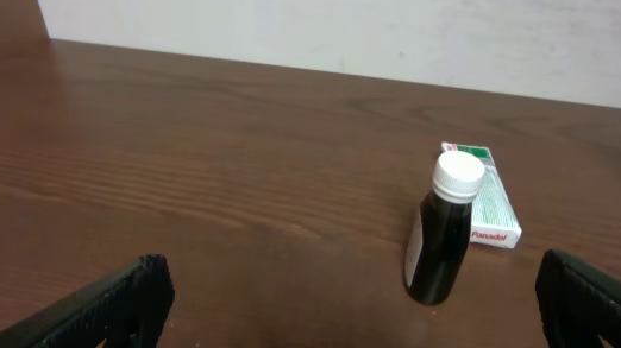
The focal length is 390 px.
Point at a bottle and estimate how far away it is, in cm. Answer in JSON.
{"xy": [436, 251], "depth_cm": 25.3}
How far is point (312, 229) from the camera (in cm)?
33.3
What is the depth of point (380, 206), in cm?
36.6
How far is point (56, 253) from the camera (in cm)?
28.9
